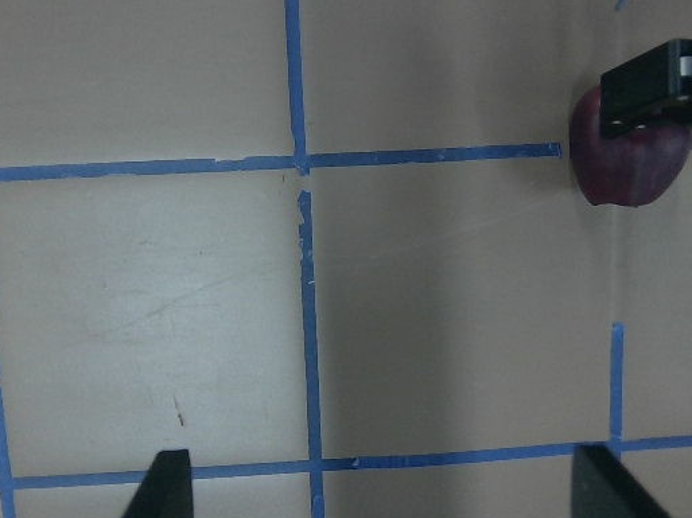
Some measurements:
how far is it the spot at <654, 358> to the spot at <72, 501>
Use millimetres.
Best guess: 468 millimetres.

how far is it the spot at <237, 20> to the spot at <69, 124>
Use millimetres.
Best guess: 141 millimetres.

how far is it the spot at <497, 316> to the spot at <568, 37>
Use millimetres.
Best guess: 213 millimetres.

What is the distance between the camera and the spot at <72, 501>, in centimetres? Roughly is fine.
Estimated at 49 centimetres.

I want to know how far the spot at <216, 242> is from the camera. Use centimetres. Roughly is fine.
It's roughly 46 centimetres from the lens.

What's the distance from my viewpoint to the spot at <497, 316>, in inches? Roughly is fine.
About 19 inches.

